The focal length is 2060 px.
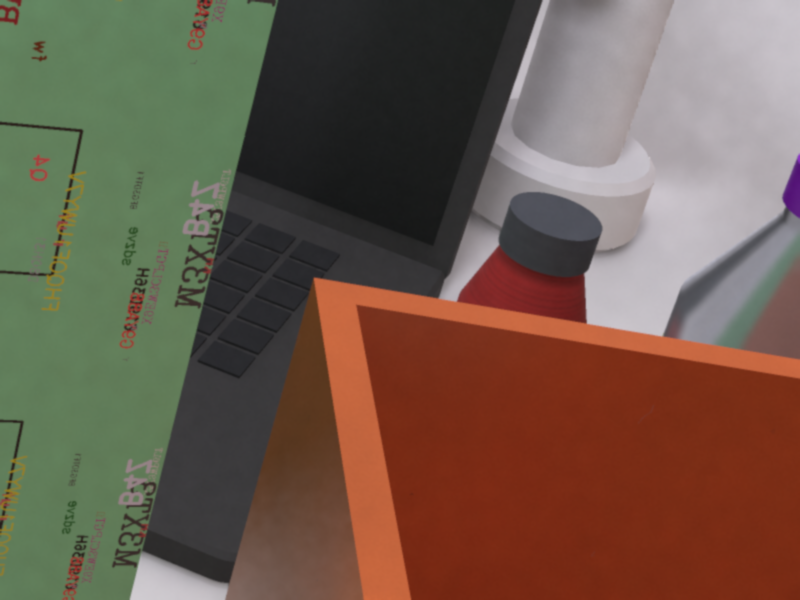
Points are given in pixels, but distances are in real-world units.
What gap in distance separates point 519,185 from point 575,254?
25.2cm

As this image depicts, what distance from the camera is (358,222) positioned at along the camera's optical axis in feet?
2.716

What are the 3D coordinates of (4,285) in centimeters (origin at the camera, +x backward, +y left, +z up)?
(-32.6, 6.3, 0.2)

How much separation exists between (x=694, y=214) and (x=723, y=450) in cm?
48.7

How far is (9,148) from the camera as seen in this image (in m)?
0.313

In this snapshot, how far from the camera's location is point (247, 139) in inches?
32.67

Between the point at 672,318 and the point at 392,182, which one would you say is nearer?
the point at 672,318

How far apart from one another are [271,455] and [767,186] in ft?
1.928

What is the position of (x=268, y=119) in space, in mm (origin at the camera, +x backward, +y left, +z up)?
(-825, 53, 72)

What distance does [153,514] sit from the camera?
637 millimetres

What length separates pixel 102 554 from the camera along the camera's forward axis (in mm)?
362

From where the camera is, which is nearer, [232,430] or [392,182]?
[232,430]

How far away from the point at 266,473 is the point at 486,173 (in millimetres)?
428

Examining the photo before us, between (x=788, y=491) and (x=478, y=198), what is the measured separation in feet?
1.358

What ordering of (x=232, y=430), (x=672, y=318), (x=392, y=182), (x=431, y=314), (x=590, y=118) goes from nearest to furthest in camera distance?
(x=431, y=314) → (x=672, y=318) → (x=232, y=430) → (x=392, y=182) → (x=590, y=118)

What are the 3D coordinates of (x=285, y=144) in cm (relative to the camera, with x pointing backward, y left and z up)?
(-82.6, 4.6, 6.2)

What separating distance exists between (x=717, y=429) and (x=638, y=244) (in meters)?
0.441

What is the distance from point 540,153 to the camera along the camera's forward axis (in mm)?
892

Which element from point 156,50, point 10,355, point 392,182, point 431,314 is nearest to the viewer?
point 156,50

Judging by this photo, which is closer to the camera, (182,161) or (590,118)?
(182,161)

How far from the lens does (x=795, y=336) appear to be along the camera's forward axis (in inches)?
23.14

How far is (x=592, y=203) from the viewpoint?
2.889 feet

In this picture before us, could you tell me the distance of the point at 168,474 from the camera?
0.657 m
